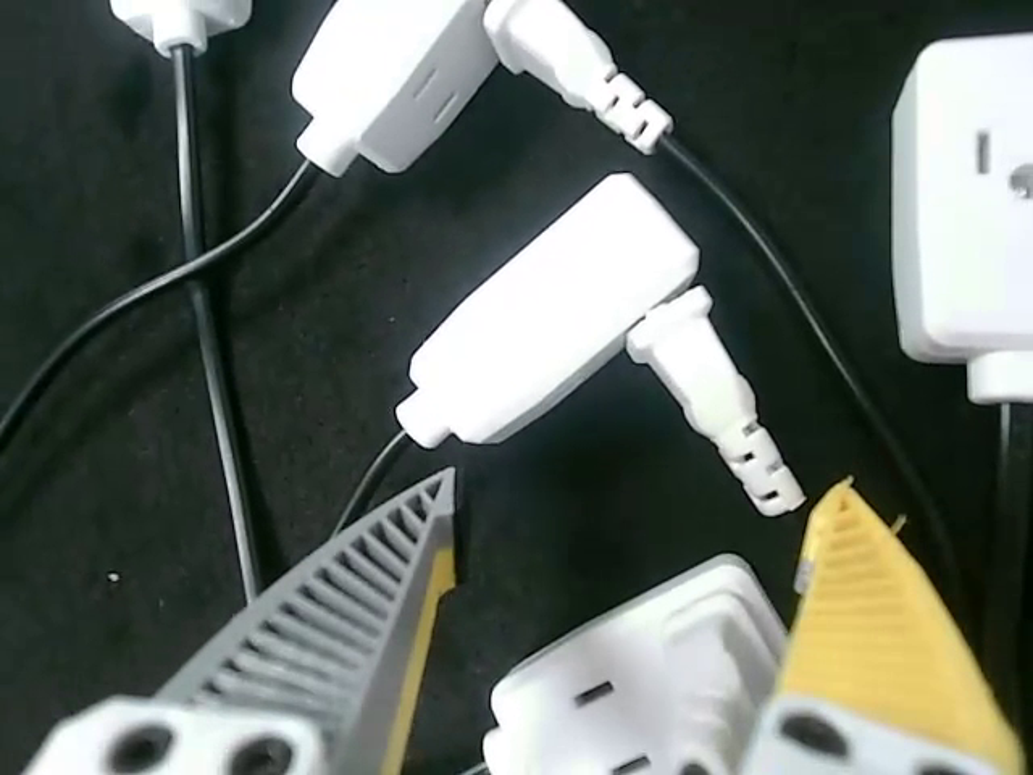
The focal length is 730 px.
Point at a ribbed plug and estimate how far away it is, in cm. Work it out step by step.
Location: (565, 57)
Edges: (559, 92), (601, 39)
Apparent size = √((601 − 559)² + (92 − 39)²) = 68 px
True size ≈ 1.1 cm
Distance from the camera = focal length × true size ÷ apparent size = 730 × 1.1 ÷ 68 = 11.8 cm
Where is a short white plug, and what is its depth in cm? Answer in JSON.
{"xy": [719, 402], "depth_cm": 11.8}
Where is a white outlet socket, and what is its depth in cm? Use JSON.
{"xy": [636, 695], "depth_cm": 11.5}
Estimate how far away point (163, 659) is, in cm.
15.8
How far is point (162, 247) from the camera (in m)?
0.170
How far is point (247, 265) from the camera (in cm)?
16.3
